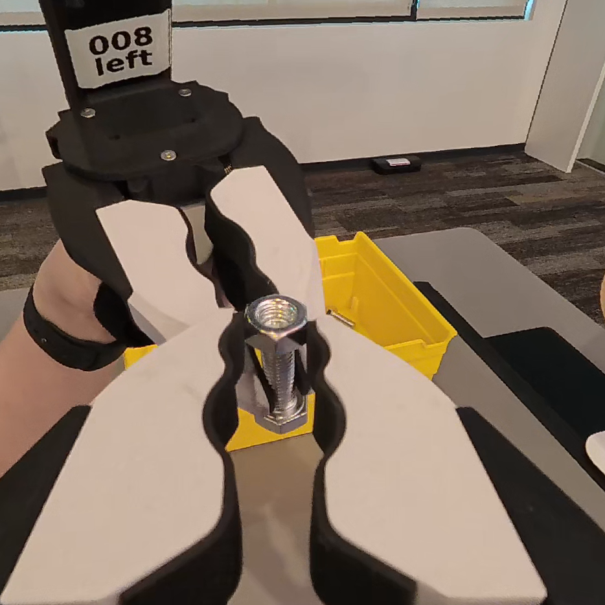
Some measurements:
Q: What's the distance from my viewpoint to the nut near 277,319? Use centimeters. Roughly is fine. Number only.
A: 14
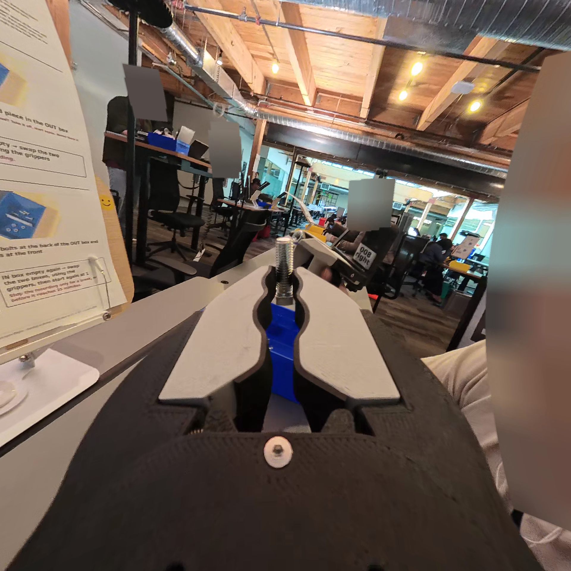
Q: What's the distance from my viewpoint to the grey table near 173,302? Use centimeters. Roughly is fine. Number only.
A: 72
